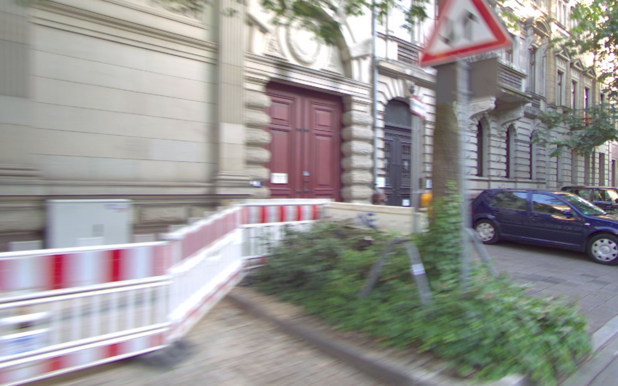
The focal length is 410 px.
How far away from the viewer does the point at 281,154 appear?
1000cm

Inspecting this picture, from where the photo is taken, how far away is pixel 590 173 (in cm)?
2512

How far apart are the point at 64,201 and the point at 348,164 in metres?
7.06

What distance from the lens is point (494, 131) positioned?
653 inches

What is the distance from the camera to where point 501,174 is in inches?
676

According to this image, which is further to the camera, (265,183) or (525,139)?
(525,139)

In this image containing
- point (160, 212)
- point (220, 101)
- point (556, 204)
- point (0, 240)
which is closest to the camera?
point (0, 240)

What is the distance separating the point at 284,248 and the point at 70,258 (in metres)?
3.44

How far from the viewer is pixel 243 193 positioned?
8.52 m

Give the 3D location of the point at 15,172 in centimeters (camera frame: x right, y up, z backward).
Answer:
(-437, 29, -593)

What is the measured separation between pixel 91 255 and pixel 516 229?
29.7ft

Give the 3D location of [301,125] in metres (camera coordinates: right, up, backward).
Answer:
(-0.19, 1.65, -10.34)

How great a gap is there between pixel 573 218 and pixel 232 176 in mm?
7344

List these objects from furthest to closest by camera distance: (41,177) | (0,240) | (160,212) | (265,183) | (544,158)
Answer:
1. (544,158)
2. (265,183)
3. (160,212)
4. (41,177)
5. (0,240)

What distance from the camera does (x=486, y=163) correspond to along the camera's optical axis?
16723 millimetres

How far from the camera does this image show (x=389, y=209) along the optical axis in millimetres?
5938

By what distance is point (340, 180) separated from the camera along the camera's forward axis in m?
11.3

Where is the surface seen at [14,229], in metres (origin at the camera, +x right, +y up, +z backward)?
(-4.43, -0.54, -5.98)

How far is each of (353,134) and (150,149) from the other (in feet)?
18.2

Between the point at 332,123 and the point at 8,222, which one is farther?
the point at 332,123

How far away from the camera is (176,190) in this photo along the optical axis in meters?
7.71

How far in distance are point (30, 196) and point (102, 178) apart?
1151 millimetres

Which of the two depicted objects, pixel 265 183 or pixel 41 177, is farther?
pixel 265 183
